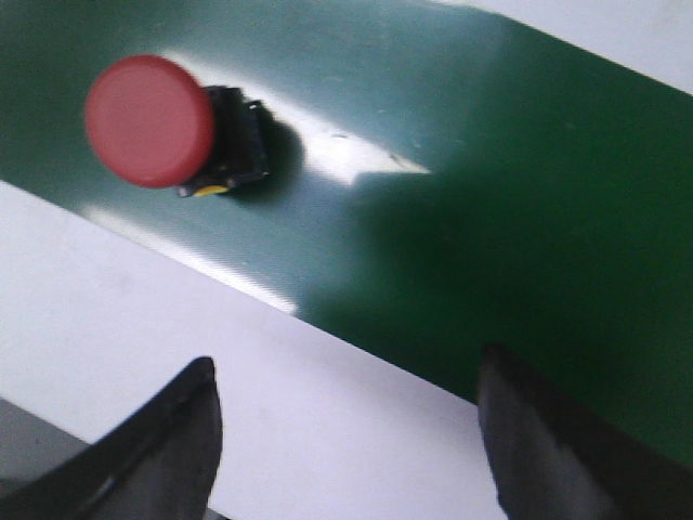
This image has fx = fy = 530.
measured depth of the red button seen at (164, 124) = 15.9 centimeters
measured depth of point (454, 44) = 21.1 centimeters
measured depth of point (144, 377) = 31.6 centimeters
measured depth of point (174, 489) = 8.7 centimeters
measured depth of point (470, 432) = 30.0 centimeters
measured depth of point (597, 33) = 27.2 centimeters
